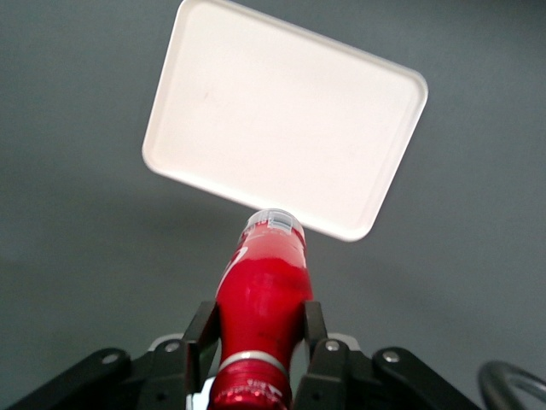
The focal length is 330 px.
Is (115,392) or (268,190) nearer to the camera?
(115,392)

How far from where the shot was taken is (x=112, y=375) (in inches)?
3.91

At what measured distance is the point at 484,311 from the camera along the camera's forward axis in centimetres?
55.7

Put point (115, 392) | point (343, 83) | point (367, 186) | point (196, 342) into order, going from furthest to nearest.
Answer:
1. point (367, 186)
2. point (343, 83)
3. point (196, 342)
4. point (115, 392)

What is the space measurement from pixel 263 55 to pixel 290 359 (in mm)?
441

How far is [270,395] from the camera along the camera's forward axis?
0.112m

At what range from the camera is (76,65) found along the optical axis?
0.490 meters

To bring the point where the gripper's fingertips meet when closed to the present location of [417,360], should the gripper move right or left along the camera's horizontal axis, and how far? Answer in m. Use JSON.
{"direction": "right", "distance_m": 0.052}

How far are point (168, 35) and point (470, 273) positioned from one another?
60.5 cm

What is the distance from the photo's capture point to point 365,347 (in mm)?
580

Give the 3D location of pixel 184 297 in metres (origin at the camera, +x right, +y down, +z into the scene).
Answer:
(-0.161, 0.161, 0.572)

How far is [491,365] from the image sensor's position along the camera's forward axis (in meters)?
0.579

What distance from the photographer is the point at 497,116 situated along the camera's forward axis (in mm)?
485

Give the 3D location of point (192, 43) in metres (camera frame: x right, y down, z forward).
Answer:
(-0.124, -0.237, 0.477)

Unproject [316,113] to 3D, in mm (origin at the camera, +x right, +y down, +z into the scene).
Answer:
(58, -138, 493)

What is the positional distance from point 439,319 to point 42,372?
73.8 centimetres

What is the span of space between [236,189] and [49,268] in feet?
1.188

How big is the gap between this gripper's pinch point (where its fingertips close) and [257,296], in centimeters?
1.1

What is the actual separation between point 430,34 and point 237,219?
39.5 cm

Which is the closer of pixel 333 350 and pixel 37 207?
pixel 333 350

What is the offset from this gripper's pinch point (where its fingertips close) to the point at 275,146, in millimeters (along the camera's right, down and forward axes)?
(8, -144, 352)

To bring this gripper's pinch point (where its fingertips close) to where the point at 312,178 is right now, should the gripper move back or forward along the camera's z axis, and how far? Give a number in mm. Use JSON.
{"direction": "forward", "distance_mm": 361}

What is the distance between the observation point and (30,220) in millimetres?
549

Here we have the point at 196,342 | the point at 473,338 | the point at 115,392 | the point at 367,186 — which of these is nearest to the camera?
the point at 115,392

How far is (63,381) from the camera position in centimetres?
9.4

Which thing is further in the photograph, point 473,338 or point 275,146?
point 473,338

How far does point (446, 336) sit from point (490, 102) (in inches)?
15.42
